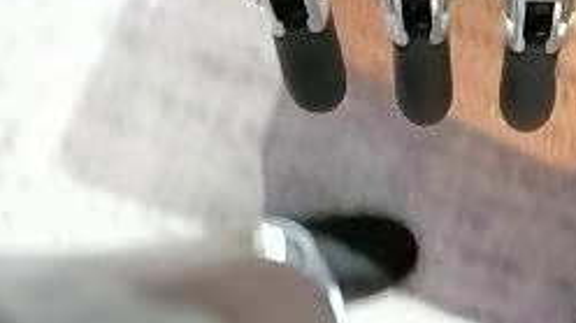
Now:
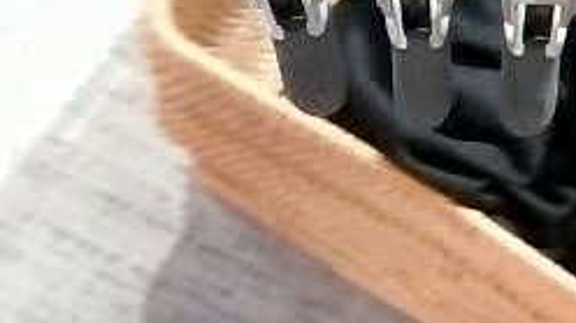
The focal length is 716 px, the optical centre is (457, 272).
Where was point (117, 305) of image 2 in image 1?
[236, 165]
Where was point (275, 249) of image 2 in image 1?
[372, 91]
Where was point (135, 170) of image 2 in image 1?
[223, 26]
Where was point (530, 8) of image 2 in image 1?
on the gripper
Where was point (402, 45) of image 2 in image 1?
on the gripper
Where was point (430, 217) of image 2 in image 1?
hidden
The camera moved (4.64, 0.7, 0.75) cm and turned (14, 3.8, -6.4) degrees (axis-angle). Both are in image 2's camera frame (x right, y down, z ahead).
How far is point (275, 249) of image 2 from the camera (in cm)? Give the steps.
Match in image 1: (372, 91)
Lens distortion: small
Corrected for the turn = (372, 91) rotated by (-14, -3.8, 6.4) degrees = (337, 258)
Disparity in x = 337 - 275 = 62 px
Pixels from centre = 337 - 457 = -120 px
Depth = (focal length · move right - pixels from centre · move ahead) / disparity = (716 · 4.64 - (-120) · 0.75) / 62 = (3322.24 - (-90)) / 62 = 3412.24 / 62 = 55.0 cm
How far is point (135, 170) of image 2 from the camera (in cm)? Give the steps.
Match in image 1: (223, 26)
Lens distortion: small
Corrected for the turn = (223, 26) rotated by (-14, -3.8, 6.4) degrees = (203, 180)
Disparity in x = 203 - 135 = 68 px
Pixels from centre = 203 - 457 = -254 px
Depth = (focal length · move right - pixels from centre · move ahead) / disparity = (716 · 4.64 - (-254) · 0.75) / 68 = (3322.24 - (-190.5)) / 68 = 3512.74 / 68 = 51.7 cm
